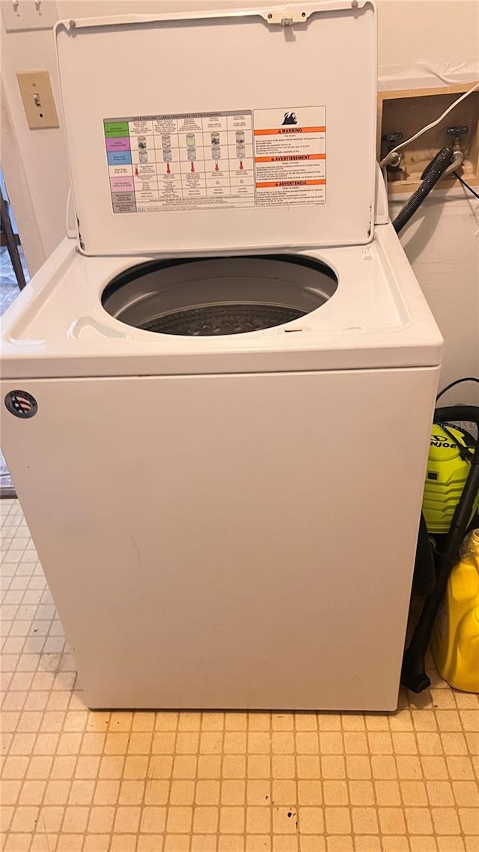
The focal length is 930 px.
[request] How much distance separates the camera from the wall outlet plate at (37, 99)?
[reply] approximately 5.9 feet
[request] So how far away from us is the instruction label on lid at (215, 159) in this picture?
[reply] approximately 5.3 feet
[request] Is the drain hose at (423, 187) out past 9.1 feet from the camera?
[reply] nope
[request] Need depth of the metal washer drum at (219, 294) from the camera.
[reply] approximately 5.8 feet
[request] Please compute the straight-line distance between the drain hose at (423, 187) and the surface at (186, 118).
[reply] approximately 1.5 feet
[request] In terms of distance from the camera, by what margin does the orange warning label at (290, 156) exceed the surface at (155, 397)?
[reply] approximately 0.8 feet
